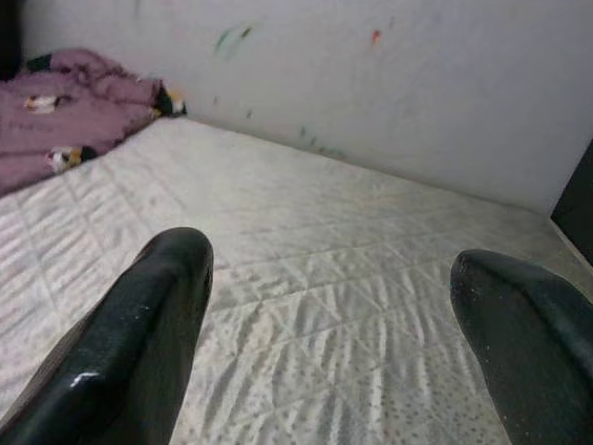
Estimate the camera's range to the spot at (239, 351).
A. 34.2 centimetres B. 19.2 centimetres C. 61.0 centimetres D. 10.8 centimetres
C. 61.0 centimetres
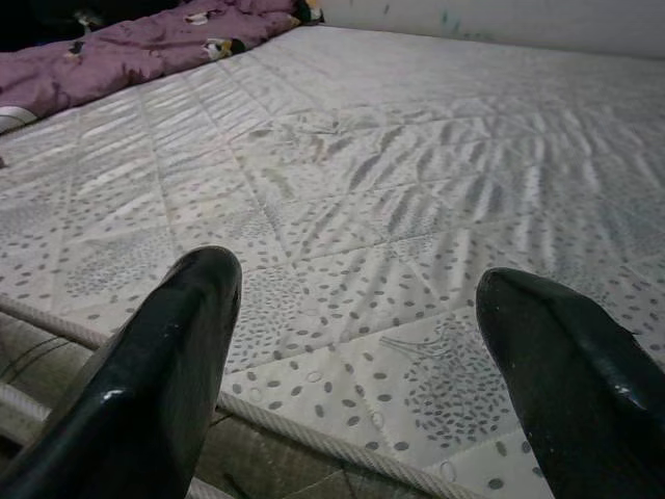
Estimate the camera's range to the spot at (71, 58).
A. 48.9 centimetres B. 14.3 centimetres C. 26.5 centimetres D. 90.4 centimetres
D. 90.4 centimetres
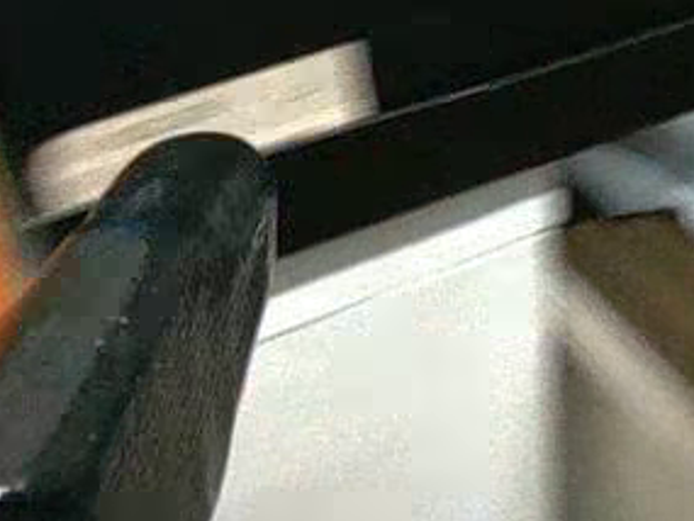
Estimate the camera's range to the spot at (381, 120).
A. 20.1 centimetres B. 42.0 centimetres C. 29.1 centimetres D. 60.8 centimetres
C. 29.1 centimetres
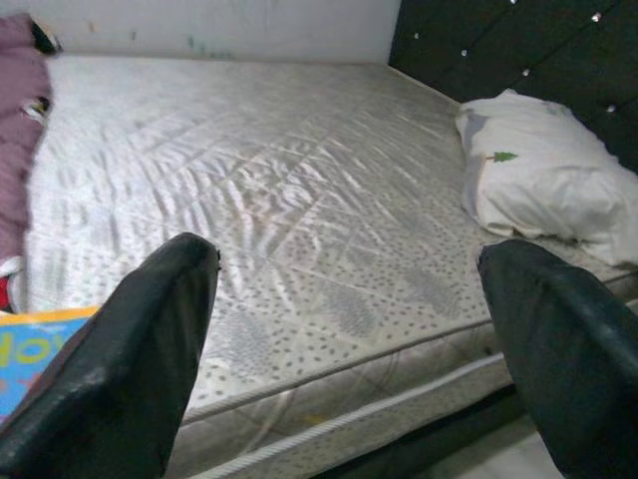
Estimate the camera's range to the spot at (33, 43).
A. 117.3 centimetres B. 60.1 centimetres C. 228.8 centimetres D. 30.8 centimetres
A. 117.3 centimetres
